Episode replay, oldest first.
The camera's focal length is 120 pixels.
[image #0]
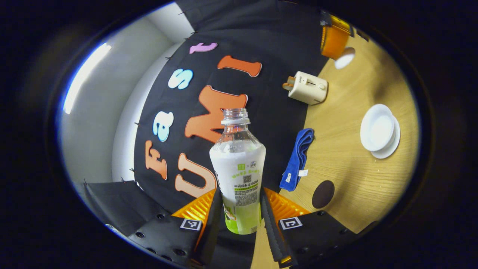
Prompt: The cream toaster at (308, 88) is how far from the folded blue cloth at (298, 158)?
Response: 36.6 cm

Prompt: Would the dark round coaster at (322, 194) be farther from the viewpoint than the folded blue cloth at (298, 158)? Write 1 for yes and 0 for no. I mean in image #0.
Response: 0

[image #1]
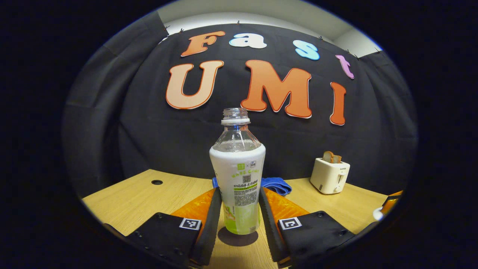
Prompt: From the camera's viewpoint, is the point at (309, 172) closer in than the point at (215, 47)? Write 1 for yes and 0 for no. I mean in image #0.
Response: 1

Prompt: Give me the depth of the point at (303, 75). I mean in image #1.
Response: 48.6 cm

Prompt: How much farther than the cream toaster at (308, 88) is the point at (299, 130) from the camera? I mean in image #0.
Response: 19.1 cm

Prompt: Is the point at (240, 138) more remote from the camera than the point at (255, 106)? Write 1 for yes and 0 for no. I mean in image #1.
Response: 0

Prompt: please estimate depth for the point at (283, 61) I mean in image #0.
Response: 61.2 cm

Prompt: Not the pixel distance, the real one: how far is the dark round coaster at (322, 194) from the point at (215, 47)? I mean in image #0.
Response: 120.1 cm

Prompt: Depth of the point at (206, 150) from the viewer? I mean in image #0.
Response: 63.0 cm

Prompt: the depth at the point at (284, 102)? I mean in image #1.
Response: 48.8 cm

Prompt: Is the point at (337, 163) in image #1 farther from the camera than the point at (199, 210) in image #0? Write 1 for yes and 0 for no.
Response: 1

